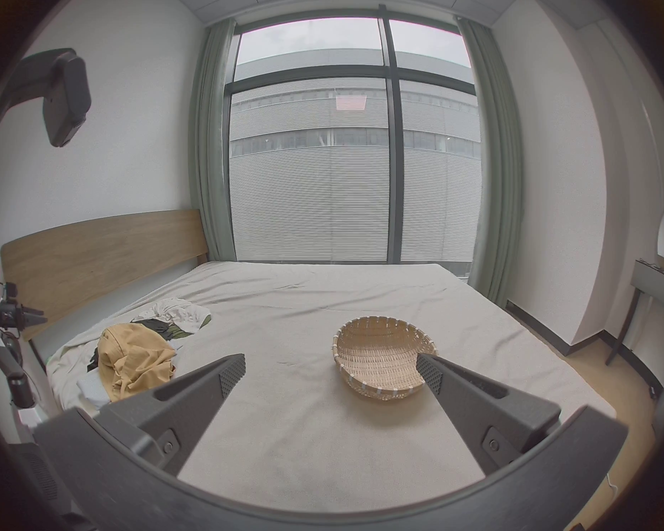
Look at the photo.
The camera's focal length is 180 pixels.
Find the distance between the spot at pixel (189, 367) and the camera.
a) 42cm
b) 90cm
a
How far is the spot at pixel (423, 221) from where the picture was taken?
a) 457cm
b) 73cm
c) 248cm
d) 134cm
d
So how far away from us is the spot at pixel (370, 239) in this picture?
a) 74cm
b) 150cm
b
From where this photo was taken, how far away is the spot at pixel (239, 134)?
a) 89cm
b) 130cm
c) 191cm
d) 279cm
b
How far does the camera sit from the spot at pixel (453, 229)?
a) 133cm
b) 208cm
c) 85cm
a
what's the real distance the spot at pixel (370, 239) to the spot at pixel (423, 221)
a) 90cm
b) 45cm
b
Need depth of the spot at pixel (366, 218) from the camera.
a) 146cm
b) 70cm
a
